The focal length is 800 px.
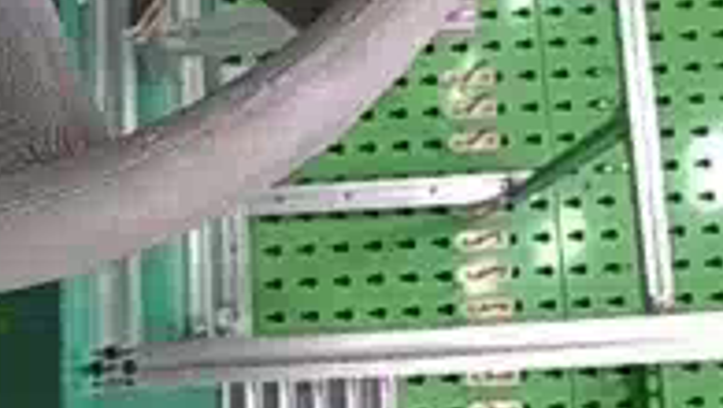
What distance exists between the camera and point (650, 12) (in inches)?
51.44

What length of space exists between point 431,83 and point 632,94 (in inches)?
19.44

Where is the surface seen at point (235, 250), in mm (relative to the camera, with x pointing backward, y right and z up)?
(-1141, -184, -67)

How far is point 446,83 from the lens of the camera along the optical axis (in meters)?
1.259

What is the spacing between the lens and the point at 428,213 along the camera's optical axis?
4.002 feet

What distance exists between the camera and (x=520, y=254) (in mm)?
1222

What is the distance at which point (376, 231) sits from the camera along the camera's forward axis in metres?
1.208

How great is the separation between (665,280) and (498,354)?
45.3 cm

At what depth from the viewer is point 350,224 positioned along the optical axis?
1.206m

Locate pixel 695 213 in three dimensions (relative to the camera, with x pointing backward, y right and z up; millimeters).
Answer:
(-1256, 487, -16)

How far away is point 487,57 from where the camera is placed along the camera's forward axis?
1271mm

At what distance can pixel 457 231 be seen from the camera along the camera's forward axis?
1.219 meters

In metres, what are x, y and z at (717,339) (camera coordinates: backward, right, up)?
(-0.372, 0.155, -0.060)

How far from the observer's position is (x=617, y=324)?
372mm

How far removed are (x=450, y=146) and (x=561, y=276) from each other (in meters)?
0.252

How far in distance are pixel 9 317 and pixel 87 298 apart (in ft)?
0.134
